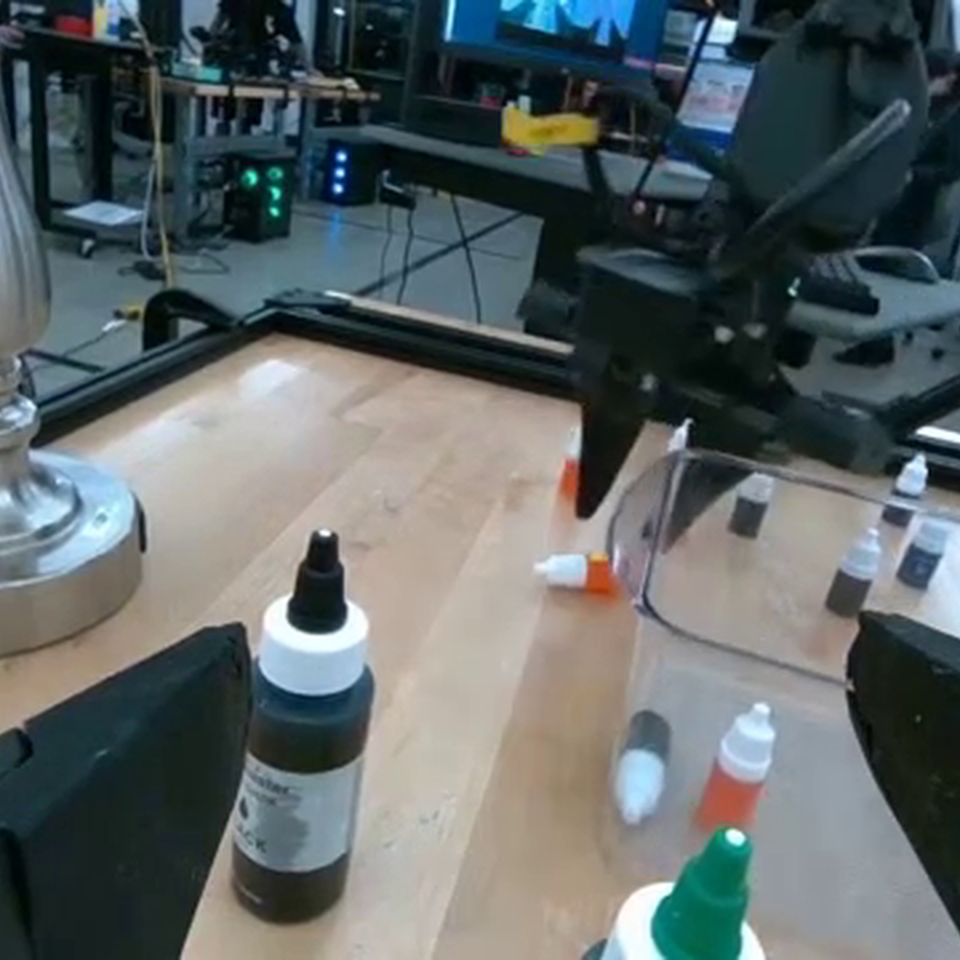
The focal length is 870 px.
The dark bottle at pixel (313, 692) is the target. How far do I shift sideways and vertically to align?
Options: right 49 mm, up 68 mm | left 49 mm, down 68 mm | left 49 mm, up 68 mm | right 49 mm, down 68 mm
left 49 mm, down 68 mm

